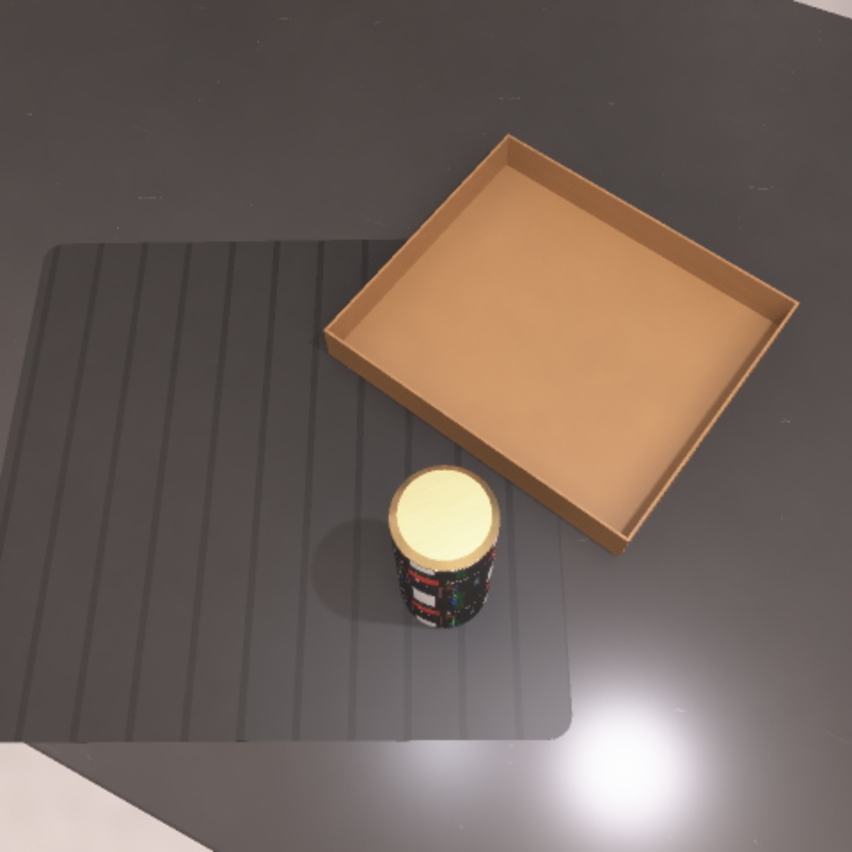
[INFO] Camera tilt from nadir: 24°
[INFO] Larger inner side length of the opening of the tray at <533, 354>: 229 millimeters
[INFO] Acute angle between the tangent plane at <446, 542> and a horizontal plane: 0°
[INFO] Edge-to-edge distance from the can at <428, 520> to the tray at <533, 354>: 53 millimeters
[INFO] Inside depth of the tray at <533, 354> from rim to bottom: 30 millimeters
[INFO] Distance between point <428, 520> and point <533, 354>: 219 millimeters
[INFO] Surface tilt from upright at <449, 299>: 90°
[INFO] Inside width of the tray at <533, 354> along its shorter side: 200 millimeters
